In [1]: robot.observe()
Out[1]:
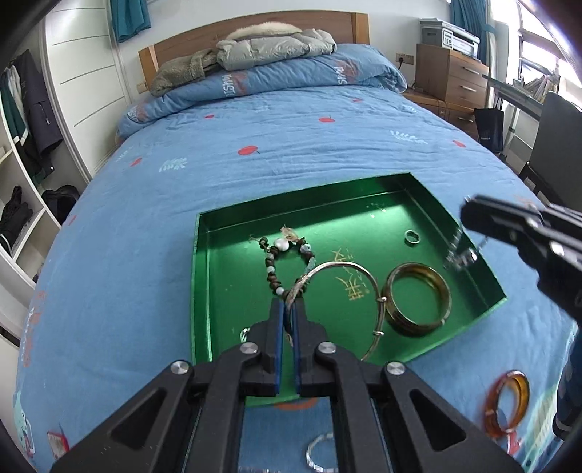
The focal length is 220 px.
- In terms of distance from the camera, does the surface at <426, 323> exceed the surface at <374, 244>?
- No.
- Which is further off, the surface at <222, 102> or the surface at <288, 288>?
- The surface at <222, 102>.
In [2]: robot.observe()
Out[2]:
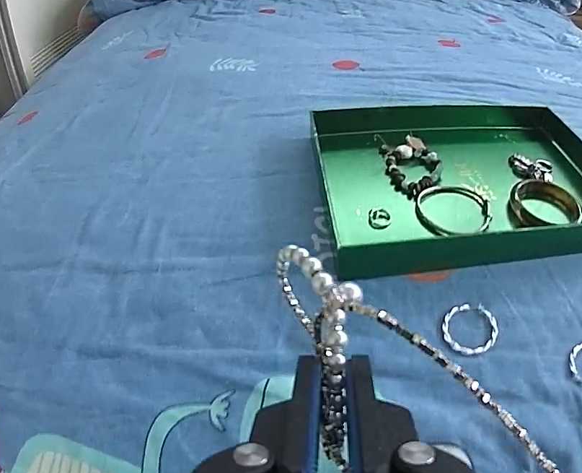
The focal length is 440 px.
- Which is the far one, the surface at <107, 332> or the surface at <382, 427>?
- The surface at <107, 332>.
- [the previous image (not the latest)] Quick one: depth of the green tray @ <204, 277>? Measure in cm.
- 22.4 cm.
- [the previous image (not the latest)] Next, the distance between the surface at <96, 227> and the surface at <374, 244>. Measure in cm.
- 51.9 cm.
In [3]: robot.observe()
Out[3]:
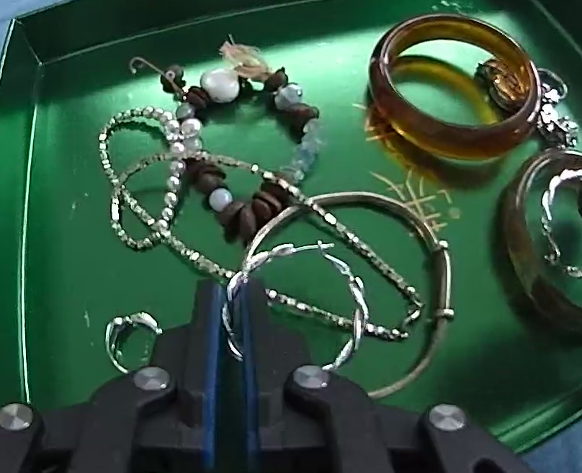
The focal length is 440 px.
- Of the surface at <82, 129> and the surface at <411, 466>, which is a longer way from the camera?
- The surface at <82, 129>.
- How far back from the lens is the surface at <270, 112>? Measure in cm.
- 17.2 cm.
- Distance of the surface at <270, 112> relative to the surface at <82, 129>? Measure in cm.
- 8.1 cm.
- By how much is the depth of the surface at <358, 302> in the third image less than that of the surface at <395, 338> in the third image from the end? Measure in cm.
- 3.1 cm.
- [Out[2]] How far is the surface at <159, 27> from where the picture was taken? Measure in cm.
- 93.2 cm.
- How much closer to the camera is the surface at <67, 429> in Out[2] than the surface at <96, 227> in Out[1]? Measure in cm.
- 8.5 cm.
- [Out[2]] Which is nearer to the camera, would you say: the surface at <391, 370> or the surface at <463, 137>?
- The surface at <391, 370>.
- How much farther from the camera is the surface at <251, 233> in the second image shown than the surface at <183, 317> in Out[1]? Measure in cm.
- 17.0 cm.
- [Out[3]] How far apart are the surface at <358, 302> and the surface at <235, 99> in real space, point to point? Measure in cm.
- 9.6 cm.
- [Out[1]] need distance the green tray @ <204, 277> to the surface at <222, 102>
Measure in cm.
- 90.3 cm.
